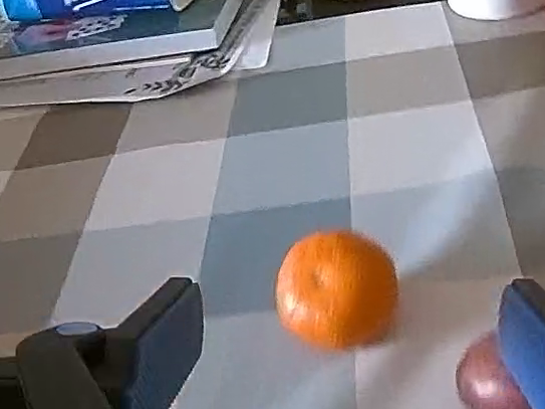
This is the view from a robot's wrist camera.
To stop the dark plum from being pushed sideways into the mandarin at x=337, y=287, which side of the dark plum should a stopper go on, left or right, as the camera sees it?
Answer: left
Which is nearer to bumping into the bottom border of the picture: the mandarin at x=337, y=287 or the dark plum?
Answer: the dark plum
Does nudging the dark plum on its right side, as the camera sees it, move it closer or farther, relative to the mandarin at x=337, y=287?
Answer: closer
Using the usual image convention with the origin at the top-left corner, which has a greater row index: the mandarin at x=337, y=287 or the dark plum?
Answer: the dark plum
